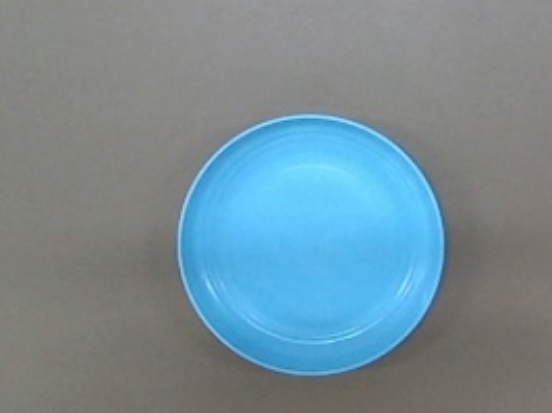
Query: How much is the width of the blue plate? Reply in plain English.
Result: Approximately 200 millimetres.
Query: How far does the blue plate lie from the point of view of this shot? Reply in plain English.
Result: Depth: 618 millimetres.
